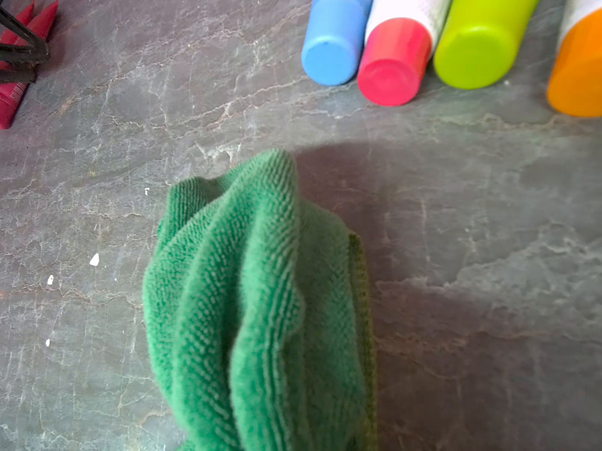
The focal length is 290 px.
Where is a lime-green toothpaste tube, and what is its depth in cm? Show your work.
Location: (476, 53)
Opposite edges: (446, 24), (519, 48)
Size in the image = √((519 − 446)² + (48 − 24)²) = 77 px
Real size ≈ 2.8 cm
Distance from the camera = focal length × real size ÷ size in the image = 290 × 2.8 ÷ 77 = 10.5 cm
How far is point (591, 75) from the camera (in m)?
0.094
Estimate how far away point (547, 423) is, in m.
0.094
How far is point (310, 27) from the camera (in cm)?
14.2
